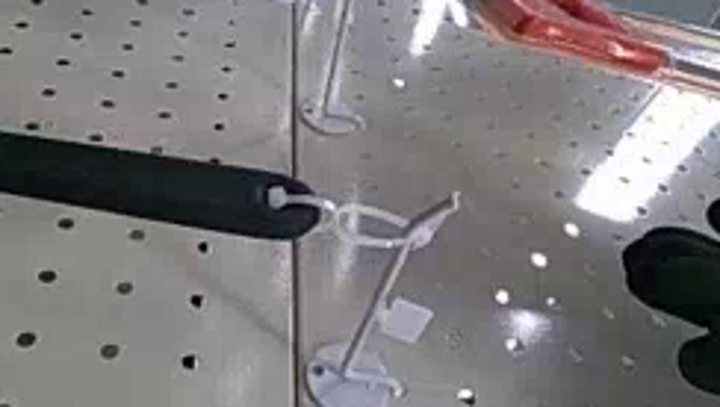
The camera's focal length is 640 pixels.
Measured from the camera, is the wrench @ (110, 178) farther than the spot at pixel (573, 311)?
no
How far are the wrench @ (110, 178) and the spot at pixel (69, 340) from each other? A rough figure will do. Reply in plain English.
The spot at pixel (69, 340) lies at a distance from the wrench @ (110, 178) of about 9 centimetres.
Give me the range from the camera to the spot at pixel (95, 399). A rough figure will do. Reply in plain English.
The depth of the spot at pixel (95, 399) is 20 centimetres.
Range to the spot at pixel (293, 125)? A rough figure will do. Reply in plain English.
Looking through the camera, the spot at pixel (293, 125) is about 36 centimetres away.
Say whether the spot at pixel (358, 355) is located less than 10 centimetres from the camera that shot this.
no
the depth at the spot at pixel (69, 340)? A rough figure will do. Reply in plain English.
Looking through the camera, the spot at pixel (69, 340) is about 22 centimetres away.
